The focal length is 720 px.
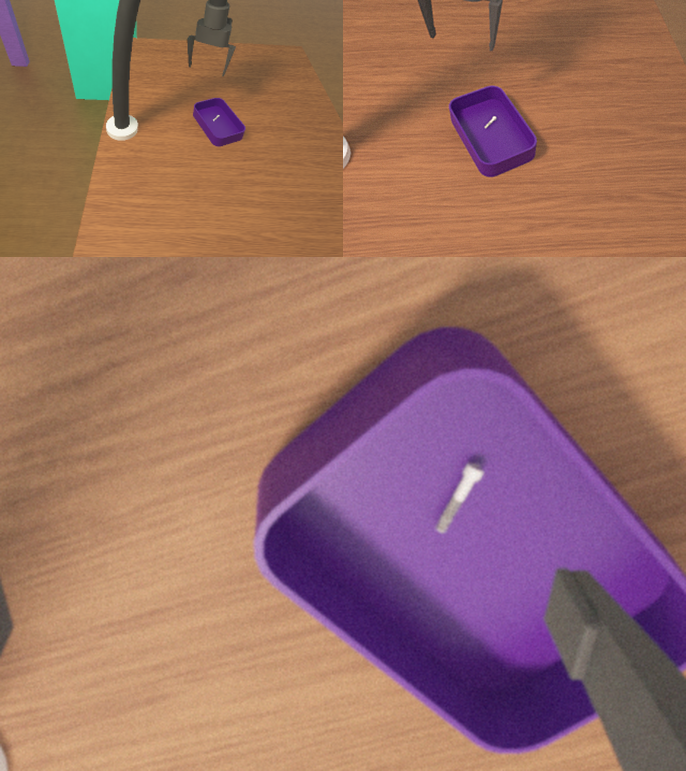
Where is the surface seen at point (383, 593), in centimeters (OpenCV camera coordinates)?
(1.6, 3.2, 29.0)

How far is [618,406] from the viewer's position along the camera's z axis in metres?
0.254

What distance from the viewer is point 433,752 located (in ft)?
1.152

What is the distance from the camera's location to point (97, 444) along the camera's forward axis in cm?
24.8

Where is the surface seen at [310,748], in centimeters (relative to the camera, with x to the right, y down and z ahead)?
(-1.5, 11.2, 34.4)

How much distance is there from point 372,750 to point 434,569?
0.371 ft

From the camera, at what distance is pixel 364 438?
214 millimetres

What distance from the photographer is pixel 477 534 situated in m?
0.277

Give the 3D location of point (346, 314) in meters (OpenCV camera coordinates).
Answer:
(0.001, -0.063, 0.230)

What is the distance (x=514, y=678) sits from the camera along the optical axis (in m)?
0.321

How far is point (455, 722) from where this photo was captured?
0.286 m

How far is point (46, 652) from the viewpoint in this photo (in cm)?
30.0

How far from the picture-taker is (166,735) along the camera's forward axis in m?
0.334
